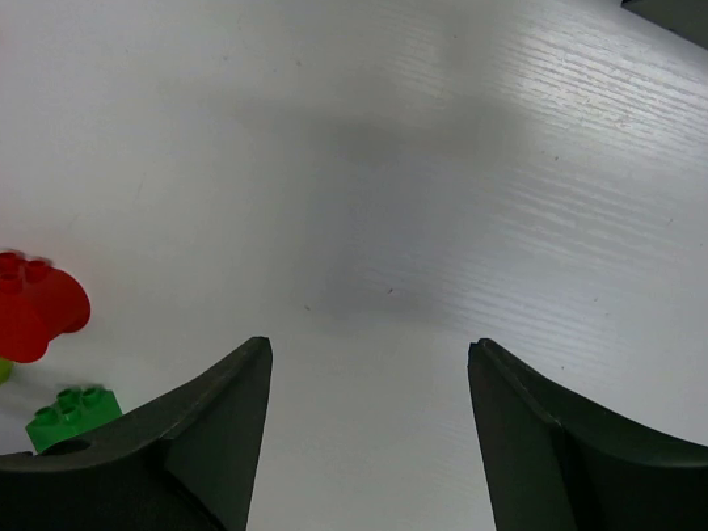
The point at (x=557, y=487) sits 7.7cm from the camera.
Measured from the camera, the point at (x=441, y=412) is 25.6cm away.
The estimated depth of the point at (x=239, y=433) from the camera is 11.4cm.
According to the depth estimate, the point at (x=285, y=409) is 27.5cm from the camera.
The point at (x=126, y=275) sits 26.4cm from the camera.
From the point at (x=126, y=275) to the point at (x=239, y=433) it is 17.8cm.
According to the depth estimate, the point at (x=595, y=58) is 18.4cm from the camera.
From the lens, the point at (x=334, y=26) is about 19.9cm away.
